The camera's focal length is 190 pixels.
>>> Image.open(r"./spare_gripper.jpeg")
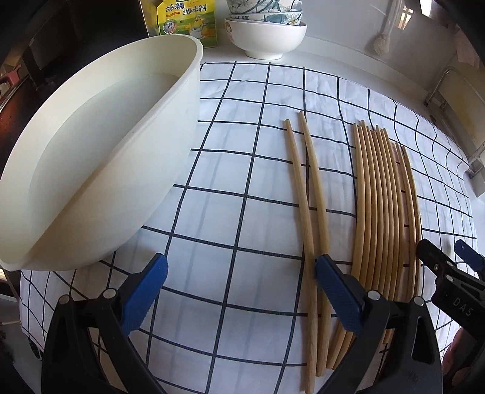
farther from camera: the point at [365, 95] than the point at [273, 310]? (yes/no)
Yes
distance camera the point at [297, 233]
124 mm
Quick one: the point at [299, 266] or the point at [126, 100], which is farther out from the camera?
The point at [126, 100]
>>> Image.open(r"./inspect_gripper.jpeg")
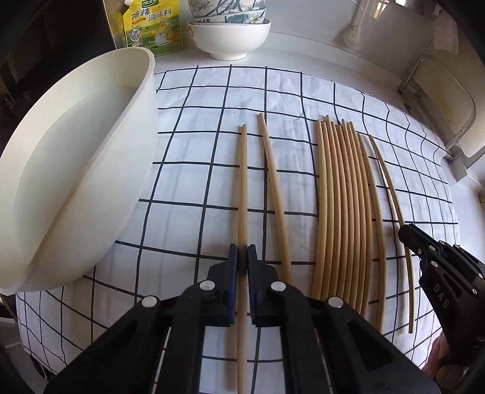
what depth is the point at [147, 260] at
122 mm
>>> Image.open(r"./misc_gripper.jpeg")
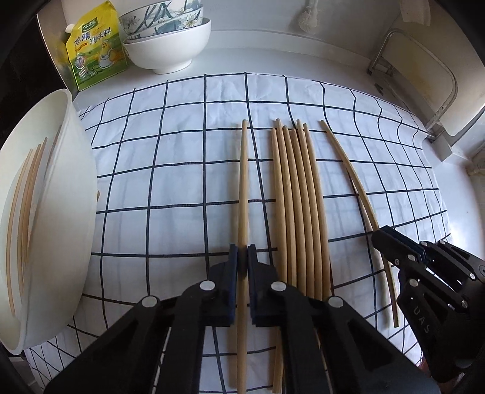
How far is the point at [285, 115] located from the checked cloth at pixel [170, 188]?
141 mm
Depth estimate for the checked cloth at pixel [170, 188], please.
144 mm
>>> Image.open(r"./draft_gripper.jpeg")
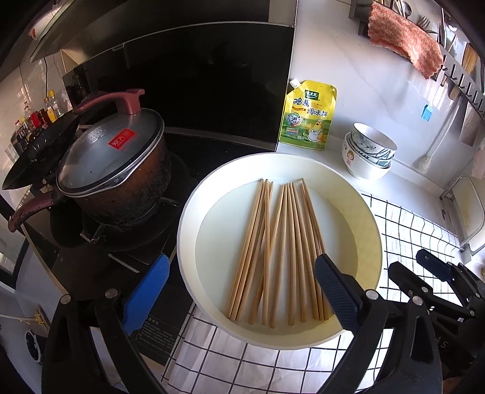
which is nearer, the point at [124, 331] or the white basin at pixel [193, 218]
The point at [124, 331]
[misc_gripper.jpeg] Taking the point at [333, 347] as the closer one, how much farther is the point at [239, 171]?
105 mm
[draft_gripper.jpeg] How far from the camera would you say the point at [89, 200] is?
169 mm
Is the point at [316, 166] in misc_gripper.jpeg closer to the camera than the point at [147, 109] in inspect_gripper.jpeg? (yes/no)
No
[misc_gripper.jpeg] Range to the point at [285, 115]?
183 mm
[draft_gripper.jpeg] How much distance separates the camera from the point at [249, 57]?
276 mm
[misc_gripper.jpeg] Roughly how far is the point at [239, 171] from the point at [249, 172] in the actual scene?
8 mm
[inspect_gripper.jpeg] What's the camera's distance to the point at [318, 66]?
264 mm
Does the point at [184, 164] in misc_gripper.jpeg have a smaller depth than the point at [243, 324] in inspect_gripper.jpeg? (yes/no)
No
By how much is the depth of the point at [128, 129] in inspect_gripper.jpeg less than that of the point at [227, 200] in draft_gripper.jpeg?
229 mm
